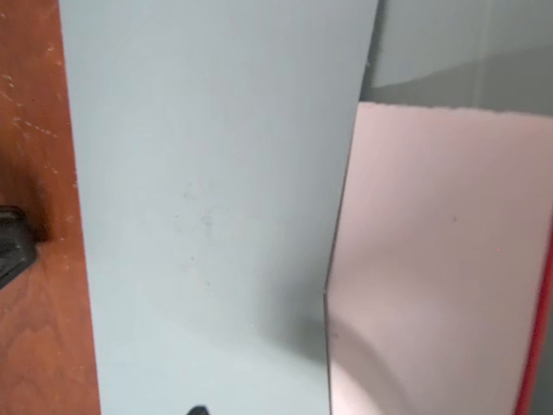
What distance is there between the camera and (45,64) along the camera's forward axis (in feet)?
0.434

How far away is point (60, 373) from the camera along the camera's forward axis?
172 millimetres

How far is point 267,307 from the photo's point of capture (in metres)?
0.119

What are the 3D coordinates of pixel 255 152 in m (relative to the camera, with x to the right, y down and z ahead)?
(-0.004, -0.013, 0.107)

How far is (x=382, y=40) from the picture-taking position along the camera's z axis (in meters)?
0.086

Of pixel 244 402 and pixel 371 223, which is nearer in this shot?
pixel 371 223

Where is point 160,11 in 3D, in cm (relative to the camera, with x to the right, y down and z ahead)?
(-2.8, -4.5, 10.9)

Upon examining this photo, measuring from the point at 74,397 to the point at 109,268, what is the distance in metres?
0.059

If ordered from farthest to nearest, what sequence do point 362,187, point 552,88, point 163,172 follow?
point 163,172
point 362,187
point 552,88

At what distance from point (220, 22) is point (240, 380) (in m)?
0.092

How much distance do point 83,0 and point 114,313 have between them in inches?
3.45

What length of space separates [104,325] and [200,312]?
1.60 inches

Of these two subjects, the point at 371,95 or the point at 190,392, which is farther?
the point at 190,392

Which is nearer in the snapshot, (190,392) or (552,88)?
(552,88)

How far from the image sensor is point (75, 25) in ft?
0.403

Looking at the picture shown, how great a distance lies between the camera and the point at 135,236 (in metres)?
0.134

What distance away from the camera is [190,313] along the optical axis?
0.436 feet

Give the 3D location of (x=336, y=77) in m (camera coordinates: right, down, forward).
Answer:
(0.014, -0.027, 0.092)

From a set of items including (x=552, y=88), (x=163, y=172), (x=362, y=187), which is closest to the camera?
(x=552, y=88)

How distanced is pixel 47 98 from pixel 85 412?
10.6 centimetres

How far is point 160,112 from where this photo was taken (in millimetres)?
117

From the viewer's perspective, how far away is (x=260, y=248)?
115mm

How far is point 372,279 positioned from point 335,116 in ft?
0.114
